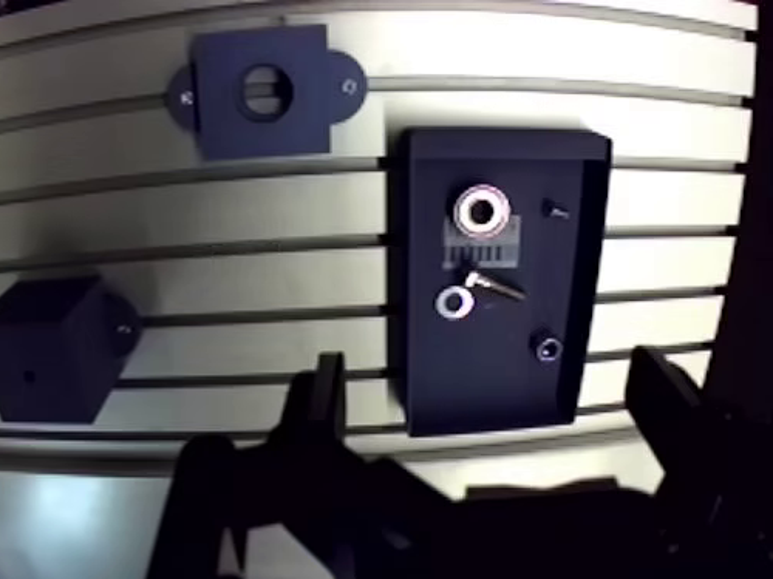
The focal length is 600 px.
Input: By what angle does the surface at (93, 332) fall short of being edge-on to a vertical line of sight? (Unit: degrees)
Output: 2
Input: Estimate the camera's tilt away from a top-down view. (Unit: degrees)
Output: 24
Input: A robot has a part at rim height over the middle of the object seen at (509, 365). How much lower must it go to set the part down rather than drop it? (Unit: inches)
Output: 1
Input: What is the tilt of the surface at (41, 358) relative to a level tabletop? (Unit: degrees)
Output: 1
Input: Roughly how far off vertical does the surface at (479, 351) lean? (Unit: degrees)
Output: 89
